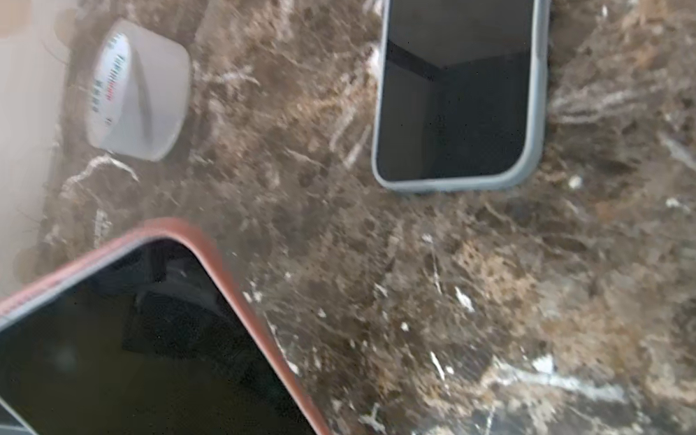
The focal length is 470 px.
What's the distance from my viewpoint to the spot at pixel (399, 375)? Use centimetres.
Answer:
19.8 cm
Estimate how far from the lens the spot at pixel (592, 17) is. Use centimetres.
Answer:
16.4 cm
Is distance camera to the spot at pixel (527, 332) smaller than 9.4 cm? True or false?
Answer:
false
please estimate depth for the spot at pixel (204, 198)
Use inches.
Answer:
13.1 in
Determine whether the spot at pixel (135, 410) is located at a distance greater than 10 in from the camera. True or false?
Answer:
false
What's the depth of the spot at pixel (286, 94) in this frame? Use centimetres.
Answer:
28.3 cm
